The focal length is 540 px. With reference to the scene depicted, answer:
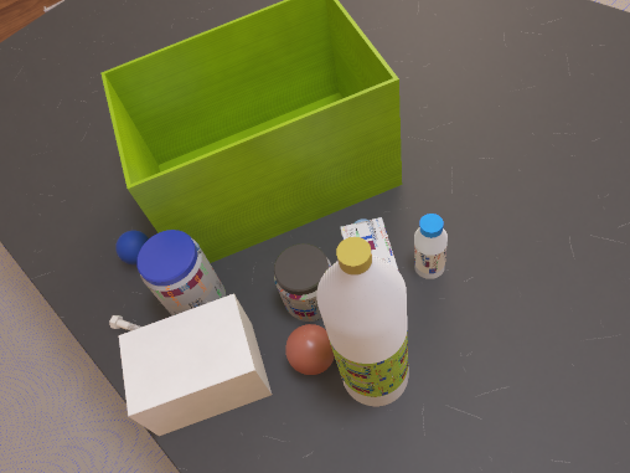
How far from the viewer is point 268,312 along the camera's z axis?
803 mm

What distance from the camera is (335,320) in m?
0.518

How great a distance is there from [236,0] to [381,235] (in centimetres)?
80.4

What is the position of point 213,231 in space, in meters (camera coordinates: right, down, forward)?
(-0.153, -0.007, 0.810)

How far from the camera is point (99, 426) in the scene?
1.440 metres

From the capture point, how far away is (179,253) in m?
0.710

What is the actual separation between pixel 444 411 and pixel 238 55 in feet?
2.060

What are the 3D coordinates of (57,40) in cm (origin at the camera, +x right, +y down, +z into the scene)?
(-63.5, -48.3, 130.1)

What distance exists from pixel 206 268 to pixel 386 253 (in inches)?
9.72

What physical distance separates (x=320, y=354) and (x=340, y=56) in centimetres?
51.3

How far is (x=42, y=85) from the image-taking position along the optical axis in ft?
3.966

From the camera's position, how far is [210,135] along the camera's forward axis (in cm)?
99.8

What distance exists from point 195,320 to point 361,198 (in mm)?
342

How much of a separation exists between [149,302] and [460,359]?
0.473 m

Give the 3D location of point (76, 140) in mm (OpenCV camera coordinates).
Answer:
(-490, -196, 1084)

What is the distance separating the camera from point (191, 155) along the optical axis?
100.4 centimetres

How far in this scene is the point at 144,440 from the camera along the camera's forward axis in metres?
1.402

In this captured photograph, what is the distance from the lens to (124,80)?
847mm
